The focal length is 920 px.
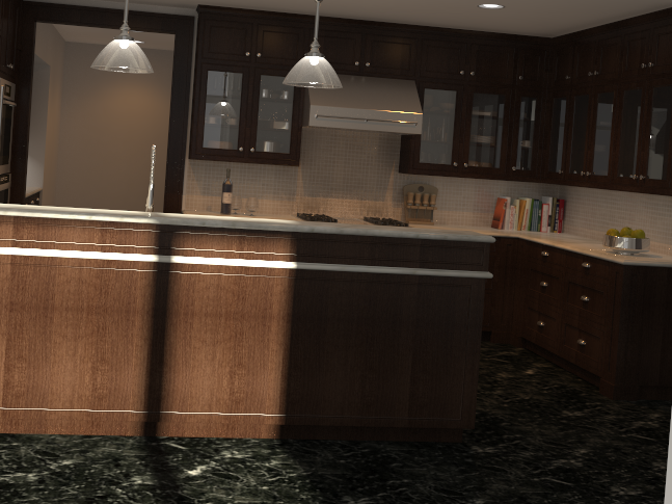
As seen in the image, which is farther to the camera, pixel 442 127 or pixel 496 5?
pixel 442 127

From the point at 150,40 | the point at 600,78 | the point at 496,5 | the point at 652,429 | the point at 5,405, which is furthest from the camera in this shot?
the point at 150,40

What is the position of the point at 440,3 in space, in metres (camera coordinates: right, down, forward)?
(0.75, -1.78, 6.50)

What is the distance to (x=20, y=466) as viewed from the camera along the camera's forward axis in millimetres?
4040

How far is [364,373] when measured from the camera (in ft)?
15.5

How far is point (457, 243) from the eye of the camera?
4.73 meters

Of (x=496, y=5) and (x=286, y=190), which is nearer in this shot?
(x=496, y=5)

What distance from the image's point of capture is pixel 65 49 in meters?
10.7

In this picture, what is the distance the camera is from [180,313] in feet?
14.7

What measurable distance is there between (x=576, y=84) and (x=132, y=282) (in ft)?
14.6

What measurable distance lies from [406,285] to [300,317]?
0.56 meters

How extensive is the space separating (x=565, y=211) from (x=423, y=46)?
197 centimetres

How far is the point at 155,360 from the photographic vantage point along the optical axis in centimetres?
449

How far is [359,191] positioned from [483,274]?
3.34 m

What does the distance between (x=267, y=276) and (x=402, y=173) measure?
3.59 metres

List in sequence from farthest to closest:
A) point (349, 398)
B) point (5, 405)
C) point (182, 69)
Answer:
1. point (182, 69)
2. point (349, 398)
3. point (5, 405)

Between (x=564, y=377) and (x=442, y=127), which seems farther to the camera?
(x=442, y=127)

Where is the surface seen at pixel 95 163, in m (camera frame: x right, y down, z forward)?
(-2.91, -1.06, 10.90)

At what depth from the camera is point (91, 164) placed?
35.7ft

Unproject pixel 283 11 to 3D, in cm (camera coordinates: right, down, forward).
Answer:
(-43, -196, 734)

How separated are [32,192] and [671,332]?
5.68 metres

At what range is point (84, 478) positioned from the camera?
396cm

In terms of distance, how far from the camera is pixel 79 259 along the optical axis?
14.3 ft
